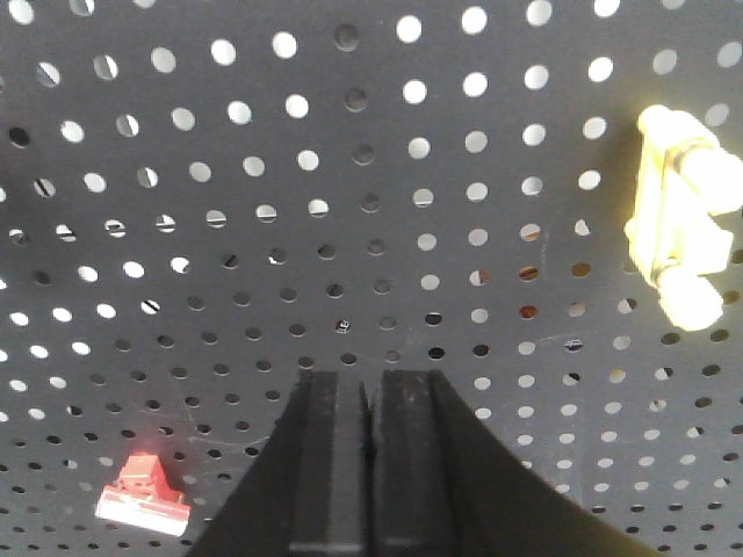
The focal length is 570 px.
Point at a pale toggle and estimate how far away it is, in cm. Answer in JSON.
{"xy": [685, 221], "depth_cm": 13.6}
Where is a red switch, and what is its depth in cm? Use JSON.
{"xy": [142, 493], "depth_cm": 22.8}
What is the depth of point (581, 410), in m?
0.21
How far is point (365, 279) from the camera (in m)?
0.18
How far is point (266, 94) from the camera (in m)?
0.15
